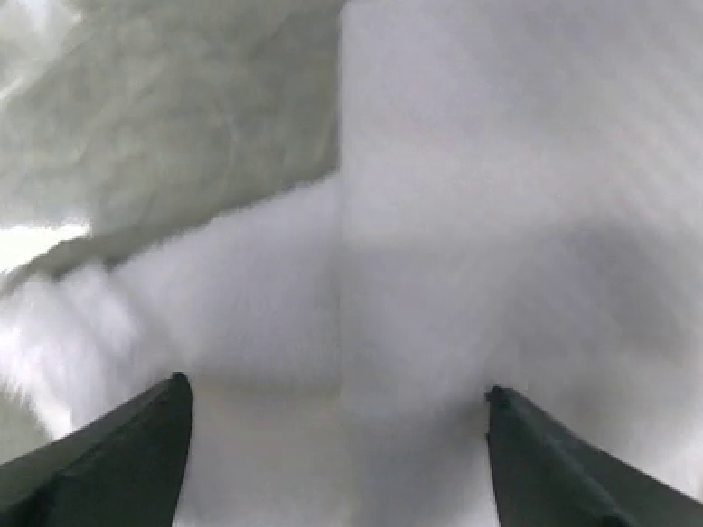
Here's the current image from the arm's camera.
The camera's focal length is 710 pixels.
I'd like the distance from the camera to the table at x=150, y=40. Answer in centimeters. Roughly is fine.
Around 15 cm
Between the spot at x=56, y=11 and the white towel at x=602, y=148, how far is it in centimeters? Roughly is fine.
Around 12 cm
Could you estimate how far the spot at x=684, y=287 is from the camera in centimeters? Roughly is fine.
Around 16 cm
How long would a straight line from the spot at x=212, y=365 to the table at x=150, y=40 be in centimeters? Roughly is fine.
Around 7 cm
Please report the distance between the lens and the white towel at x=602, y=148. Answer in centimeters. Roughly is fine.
Around 15 cm
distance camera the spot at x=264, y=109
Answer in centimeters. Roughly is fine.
Around 16 cm
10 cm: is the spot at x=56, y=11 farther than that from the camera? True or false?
True
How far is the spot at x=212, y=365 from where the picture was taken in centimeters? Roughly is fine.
Around 17 cm
